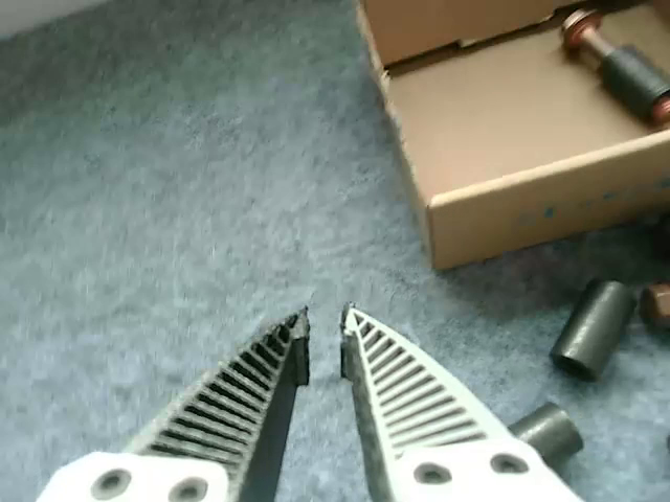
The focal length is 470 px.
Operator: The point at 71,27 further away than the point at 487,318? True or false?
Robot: true
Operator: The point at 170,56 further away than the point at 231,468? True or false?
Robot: true
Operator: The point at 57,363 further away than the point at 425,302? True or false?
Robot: true
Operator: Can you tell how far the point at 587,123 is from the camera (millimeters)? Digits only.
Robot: 227
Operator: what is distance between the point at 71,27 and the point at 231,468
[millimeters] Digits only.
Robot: 437
